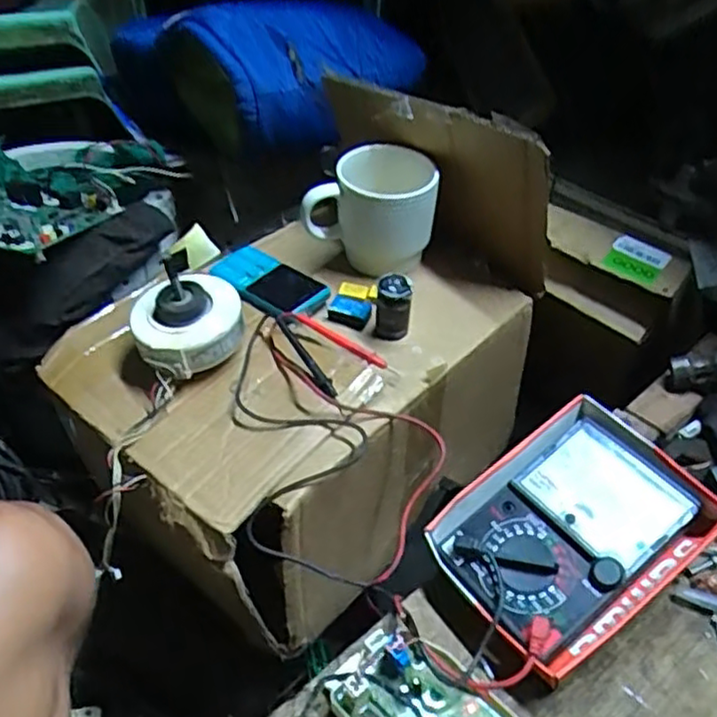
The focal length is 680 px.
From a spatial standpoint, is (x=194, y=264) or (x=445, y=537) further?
(x=194, y=264)

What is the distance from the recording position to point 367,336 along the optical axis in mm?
609

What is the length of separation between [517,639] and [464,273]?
1.164 feet

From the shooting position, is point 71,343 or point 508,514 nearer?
point 508,514

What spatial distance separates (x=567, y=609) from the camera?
42.6 centimetres

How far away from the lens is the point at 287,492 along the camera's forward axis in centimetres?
47.2

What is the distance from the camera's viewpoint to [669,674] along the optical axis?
439 millimetres

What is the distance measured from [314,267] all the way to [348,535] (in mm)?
267

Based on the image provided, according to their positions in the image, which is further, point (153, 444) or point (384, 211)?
point (384, 211)

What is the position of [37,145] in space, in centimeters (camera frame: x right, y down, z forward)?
(-40.6, -27.0, 86.3)

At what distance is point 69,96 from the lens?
91.9 centimetres

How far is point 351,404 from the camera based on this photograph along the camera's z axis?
52.5cm

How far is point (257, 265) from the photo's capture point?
2.139 feet

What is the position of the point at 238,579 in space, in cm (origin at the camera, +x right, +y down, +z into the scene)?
(-8.7, 15.9, 49.3)

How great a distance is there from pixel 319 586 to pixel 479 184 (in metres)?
0.371

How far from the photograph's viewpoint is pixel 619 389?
2.292 feet

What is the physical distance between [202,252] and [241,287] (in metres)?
0.112

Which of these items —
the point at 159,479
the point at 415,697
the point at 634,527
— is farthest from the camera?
the point at 159,479

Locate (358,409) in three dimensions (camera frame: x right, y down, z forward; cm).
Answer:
(0.0, 3.9, 52.7)

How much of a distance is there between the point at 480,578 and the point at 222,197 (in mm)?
507

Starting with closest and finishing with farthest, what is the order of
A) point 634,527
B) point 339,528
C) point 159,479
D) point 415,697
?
1. point 415,697
2. point 634,527
3. point 159,479
4. point 339,528

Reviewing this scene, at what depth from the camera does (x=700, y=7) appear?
70.2 centimetres

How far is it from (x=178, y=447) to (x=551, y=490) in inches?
10.78
